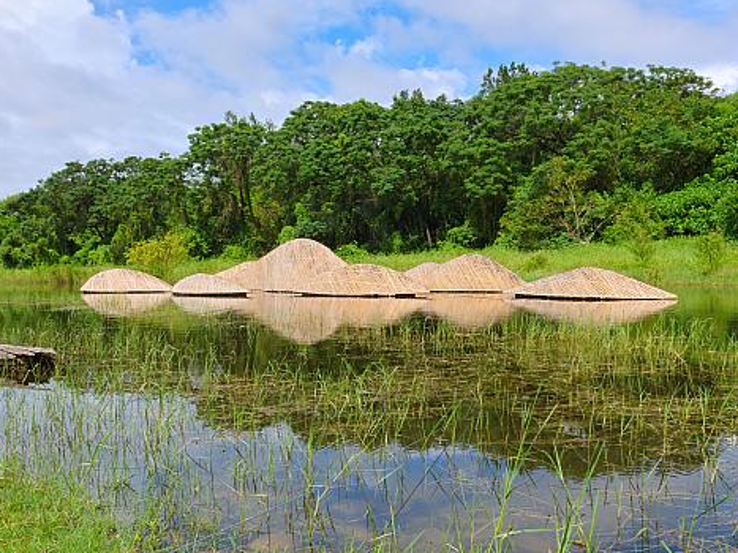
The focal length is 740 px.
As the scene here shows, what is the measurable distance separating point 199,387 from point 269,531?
4.01m

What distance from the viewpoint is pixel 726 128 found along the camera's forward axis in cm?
3284

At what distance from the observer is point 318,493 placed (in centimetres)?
448

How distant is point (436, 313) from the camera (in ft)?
53.1

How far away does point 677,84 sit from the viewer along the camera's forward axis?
39.2 meters

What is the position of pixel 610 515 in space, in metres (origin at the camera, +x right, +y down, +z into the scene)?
(1.34, 1.32, 4.08)

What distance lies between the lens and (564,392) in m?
7.19

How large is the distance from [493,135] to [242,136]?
14.5 metres

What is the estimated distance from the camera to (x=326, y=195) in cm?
3867

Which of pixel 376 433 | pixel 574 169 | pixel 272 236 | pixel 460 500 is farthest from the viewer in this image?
pixel 272 236

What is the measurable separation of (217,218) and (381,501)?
137 ft

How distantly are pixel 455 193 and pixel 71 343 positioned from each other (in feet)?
95.7

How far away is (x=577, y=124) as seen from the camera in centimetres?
3467

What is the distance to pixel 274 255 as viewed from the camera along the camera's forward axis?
26374mm

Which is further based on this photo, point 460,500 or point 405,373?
point 405,373

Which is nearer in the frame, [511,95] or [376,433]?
[376,433]

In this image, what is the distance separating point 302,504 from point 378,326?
930cm

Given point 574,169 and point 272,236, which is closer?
point 574,169

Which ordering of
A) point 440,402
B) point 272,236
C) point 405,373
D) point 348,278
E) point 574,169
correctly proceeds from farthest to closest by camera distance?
point 272,236
point 574,169
point 348,278
point 405,373
point 440,402

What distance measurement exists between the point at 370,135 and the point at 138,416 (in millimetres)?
31843

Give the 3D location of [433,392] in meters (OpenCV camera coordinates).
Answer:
(0.64, 1.14, 7.30)

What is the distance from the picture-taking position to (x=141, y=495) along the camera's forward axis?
445 centimetres

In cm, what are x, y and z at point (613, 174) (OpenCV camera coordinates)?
(1157, -482, 3474)
